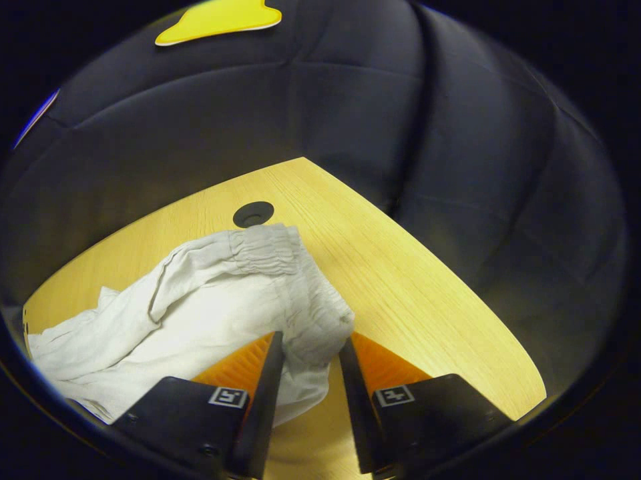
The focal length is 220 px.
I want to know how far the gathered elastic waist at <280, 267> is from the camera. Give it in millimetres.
It's 170mm away.
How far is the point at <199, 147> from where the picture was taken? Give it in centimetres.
It's roughly 26.6cm from the lens.
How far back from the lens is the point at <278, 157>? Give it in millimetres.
I'd estimate 358mm.
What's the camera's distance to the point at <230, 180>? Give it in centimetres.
Estimated at 34.5cm.
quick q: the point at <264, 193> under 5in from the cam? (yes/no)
No.
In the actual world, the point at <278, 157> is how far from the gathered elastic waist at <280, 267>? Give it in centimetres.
About 27.5cm.
